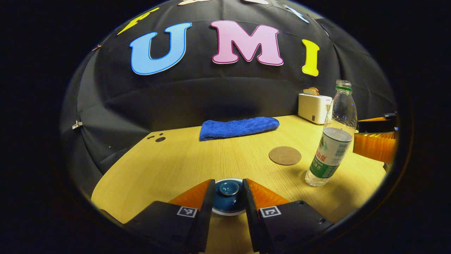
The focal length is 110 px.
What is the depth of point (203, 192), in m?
0.103
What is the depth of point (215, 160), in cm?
30.5
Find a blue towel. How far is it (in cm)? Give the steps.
Pixel: (215, 129)
Opposite edges: (200, 131), (278, 121)
Apparent size = sqrt((278 - 200)**2 + (131 - 121)**2) = 79 px
Actual size ~ 35.0 cm
Distance = focal length * actual size / apparent size = 110 * 35.0 / 79 = 48.7 cm
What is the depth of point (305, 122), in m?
0.507
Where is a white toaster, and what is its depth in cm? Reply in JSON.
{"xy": [314, 105], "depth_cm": 43.7}
